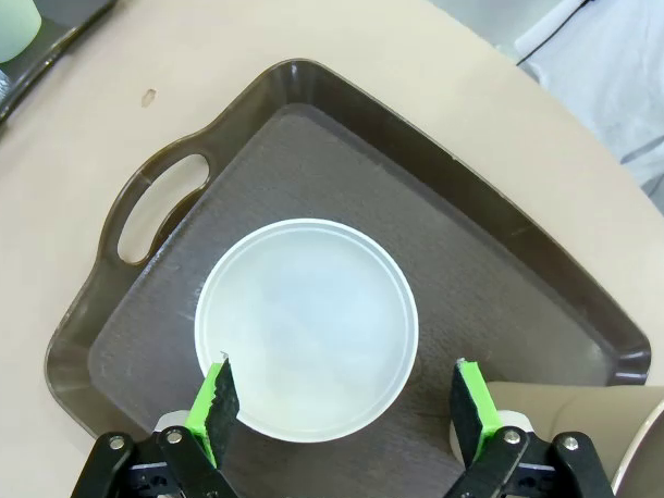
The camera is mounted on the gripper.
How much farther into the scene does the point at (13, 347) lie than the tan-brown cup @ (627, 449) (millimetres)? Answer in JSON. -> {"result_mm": 126}
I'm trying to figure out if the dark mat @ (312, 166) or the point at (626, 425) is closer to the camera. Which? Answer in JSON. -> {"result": "point at (626, 425)"}
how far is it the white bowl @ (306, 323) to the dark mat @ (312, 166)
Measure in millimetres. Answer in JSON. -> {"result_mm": 106}
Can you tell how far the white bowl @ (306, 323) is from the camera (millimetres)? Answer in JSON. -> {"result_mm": 232}
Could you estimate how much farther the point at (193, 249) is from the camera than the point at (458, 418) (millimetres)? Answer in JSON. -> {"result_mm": 131}
